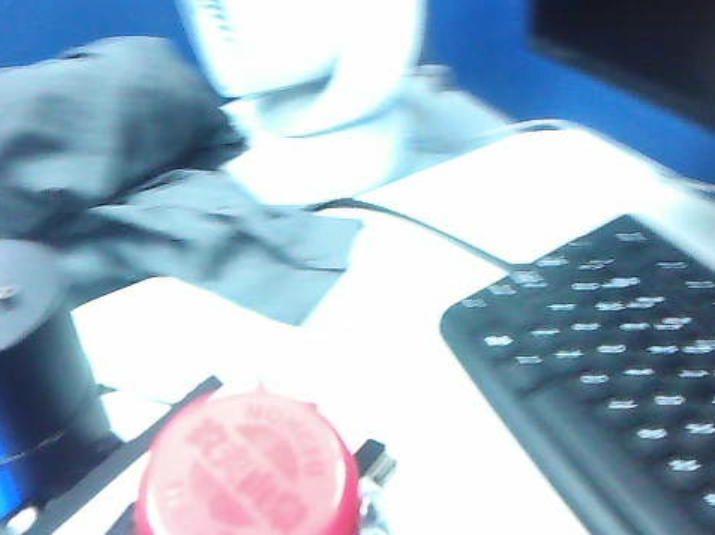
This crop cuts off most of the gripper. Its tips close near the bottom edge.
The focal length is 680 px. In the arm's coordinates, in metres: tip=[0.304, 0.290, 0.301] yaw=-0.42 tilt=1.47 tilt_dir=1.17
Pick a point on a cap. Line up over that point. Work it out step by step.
Cap: pixel (249, 487)
Where the gripper would land: (249, 511)
Error right in the image: about 0.000 m
Error up in the image: about 0.003 m
Image right, in the arm's axes = (cos(yaw), sin(yaw)) = (cos(-0.42), sin(-0.42)) = (0.913, -0.408)
Image up, in the arm's axes = (-sin(yaw), cos(yaw)) = (0.408, 0.913)
Move = error right * image right + error up * image up = 0.000 * (0.913, -0.408) + 0.003 * (0.408, 0.913) = (0.001, 0.003) m
Goal = tip + move = (0.304, 0.290) + (0.001, 0.003) = (0.305, 0.293) m
Length of the move = sqrt(0.001^2 + 0.003^2) = 0.003 m
Lined up already (within 0.02 m)? 0.003 < 0.02, so yes
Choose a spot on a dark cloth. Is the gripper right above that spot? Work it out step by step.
Dark cloth: pixel (80, 159)
Where the gripper would land: (249, 511)
Error right in the image: about -0.186 m
Error up in the image: about 0.369 m
Image right, in the arm's axes = (cos(yaw), sin(yaw)) = (cos(-0.42), sin(-0.42)) = (0.913, -0.408)
Image up, in the arm's axes = (-sin(yaw), cos(yaw)) = (0.408, 0.913)
Move = error right * image right + error up * image up = -0.186 * (0.913, -0.408) + 0.369 * (0.408, 0.913) = (-0.019, 0.413) m
Goal = tip + move = (0.304, 0.290) + (-0.019, 0.413) = (0.285, 0.703) m
Length of the move = sqrt((-0.019)^2 + 0.413^2) = 0.413 m
Lined up (within 0.02 m)? 0.413 >= 0.02, so no
